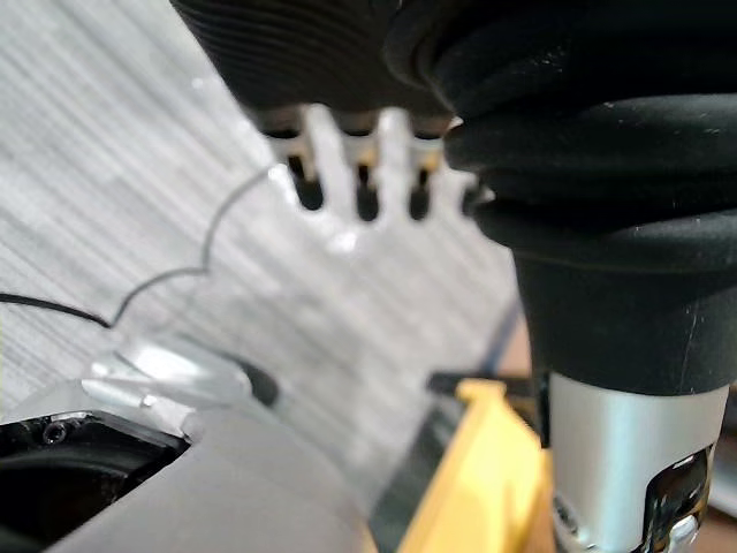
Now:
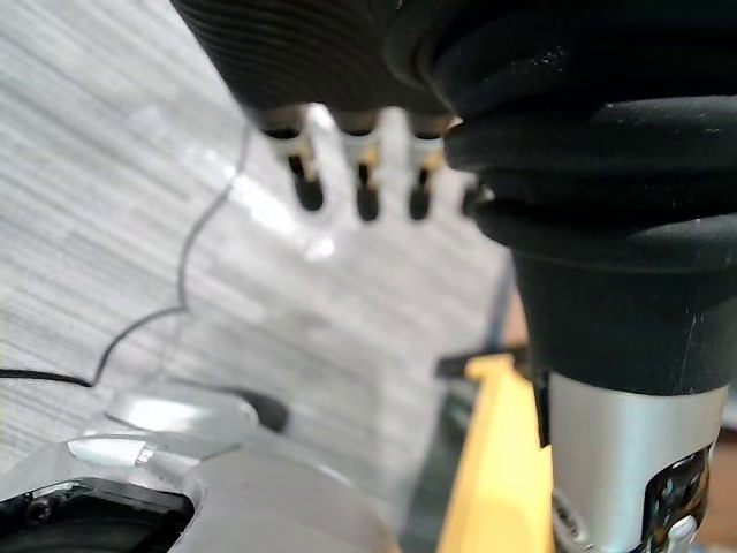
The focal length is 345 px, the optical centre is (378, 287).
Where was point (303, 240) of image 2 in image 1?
[329, 230]
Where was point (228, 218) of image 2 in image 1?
[264, 194]
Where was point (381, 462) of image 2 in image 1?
[358, 459]
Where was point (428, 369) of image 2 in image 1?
[421, 380]
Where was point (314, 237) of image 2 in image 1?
[340, 230]
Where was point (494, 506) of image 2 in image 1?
[460, 524]
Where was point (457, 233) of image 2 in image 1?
[476, 255]
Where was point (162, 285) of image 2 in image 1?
[190, 245]
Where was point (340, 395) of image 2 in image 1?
[332, 386]
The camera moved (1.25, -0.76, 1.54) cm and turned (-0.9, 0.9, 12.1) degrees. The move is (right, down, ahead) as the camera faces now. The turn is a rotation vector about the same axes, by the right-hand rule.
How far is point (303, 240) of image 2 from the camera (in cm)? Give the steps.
Same point in image 1: (329, 230)
Lens distortion: small
Without the rotation = (329, 230) rotated by (0.9, -0.9, -12.1) degrees = (312, 236)
Shift in x = 312 − 303 = 9 px, too small to triangulate
Depth ≈ 65.2 cm
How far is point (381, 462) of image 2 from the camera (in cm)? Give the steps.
Same point in image 1: (358, 459)
Lens distortion: small
Without the rotation = (358, 459) rotated by (0.9, -0.9, -12.1) degrees = (388, 453)
Shift in y = 453 − 462 = -9 px, too small to triangulate
Depth ≈ 62.0 cm
